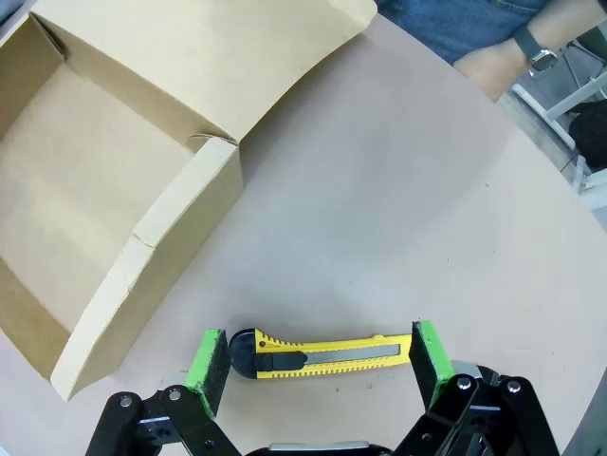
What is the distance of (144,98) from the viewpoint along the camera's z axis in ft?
0.689

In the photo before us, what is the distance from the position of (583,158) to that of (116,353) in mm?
1752

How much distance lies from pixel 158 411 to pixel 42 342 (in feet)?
0.558

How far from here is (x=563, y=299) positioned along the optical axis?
28.6cm

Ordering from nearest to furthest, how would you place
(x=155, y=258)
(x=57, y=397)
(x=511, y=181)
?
(x=155, y=258)
(x=57, y=397)
(x=511, y=181)

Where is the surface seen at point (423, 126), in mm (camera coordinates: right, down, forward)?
(110, -100, 291)

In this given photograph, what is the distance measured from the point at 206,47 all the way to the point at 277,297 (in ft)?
0.602

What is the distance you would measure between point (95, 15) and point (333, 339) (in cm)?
30.8

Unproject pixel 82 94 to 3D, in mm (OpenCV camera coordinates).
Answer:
(-207, -133, 256)

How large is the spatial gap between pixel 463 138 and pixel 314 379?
25.4 centimetres

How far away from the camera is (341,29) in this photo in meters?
0.238

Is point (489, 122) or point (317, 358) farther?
point (489, 122)

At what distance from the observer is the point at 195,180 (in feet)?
0.570

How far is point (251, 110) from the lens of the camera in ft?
0.610

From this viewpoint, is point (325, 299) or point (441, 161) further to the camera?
point (441, 161)

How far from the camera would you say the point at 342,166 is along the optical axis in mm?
275

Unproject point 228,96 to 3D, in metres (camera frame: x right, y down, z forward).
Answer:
(-0.044, -0.081, 0.186)

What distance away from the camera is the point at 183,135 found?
23.6 cm

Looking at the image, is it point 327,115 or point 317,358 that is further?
point 327,115

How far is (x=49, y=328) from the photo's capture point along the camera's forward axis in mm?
208

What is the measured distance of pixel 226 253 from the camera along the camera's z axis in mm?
254

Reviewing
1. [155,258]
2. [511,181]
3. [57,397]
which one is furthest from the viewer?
[511,181]

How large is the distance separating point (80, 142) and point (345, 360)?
0.288m
